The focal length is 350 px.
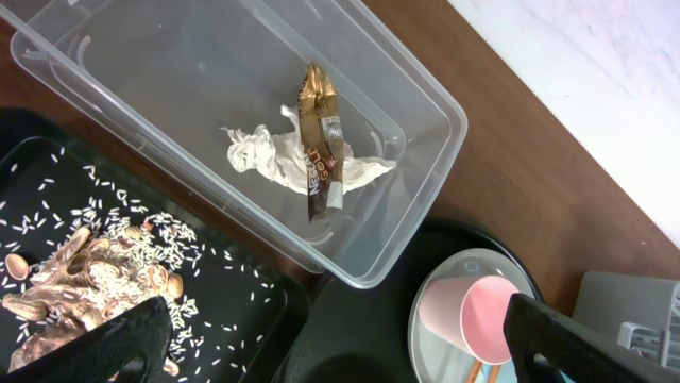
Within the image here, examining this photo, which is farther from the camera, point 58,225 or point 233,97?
point 233,97

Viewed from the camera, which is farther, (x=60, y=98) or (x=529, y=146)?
(x=529, y=146)

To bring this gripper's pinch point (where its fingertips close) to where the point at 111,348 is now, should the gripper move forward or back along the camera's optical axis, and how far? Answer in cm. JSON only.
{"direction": "back", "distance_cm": 2.4}

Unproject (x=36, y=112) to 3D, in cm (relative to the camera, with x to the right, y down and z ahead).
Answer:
(-23.6, -6.2, 26.5)

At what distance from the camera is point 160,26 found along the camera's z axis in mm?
310

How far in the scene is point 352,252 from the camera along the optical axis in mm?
320

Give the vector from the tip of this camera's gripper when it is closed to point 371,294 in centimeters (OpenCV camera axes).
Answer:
(3.2, 7.2, 26.5)

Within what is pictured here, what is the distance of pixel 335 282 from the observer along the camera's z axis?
34.5 centimetres

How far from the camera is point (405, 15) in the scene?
1.437ft

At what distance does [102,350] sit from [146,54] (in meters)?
0.30

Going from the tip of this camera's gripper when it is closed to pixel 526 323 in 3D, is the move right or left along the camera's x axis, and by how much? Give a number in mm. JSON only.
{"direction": "right", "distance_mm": 47}

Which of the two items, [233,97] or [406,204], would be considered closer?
[406,204]

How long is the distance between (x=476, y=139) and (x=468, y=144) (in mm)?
17

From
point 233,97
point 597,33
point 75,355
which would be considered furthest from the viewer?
point 597,33

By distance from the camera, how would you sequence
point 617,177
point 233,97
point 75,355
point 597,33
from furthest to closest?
point 617,177, point 597,33, point 233,97, point 75,355

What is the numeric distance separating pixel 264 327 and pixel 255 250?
70mm

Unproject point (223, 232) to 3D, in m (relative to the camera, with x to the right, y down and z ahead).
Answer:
(-0.106, 0.036, 0.310)

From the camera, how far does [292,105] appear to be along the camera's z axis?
352 millimetres

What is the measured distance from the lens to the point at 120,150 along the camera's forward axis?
288 millimetres

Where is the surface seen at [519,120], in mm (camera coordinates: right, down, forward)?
(256, -103, 494)

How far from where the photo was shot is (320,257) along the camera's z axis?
0.800 ft

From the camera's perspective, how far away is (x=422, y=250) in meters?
0.39

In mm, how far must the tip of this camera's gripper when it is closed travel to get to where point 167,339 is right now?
48

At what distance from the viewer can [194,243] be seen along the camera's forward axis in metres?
0.30

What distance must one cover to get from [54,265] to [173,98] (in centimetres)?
16.0

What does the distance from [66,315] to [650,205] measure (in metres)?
0.78

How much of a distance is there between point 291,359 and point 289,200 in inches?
5.81
